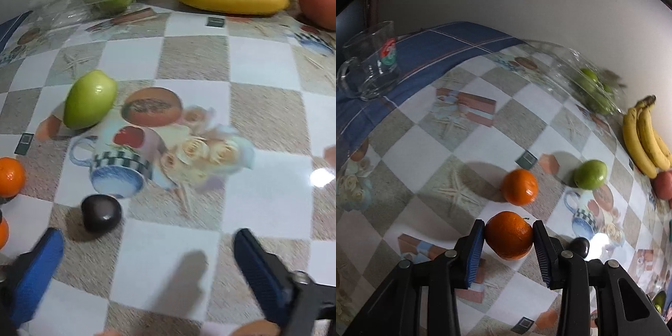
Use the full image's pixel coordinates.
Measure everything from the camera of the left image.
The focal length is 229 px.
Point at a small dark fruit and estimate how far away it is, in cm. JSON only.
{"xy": [101, 212], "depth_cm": 14.5}
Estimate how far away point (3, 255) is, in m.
0.176
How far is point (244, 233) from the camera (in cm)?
9.7
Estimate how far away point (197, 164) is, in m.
0.162
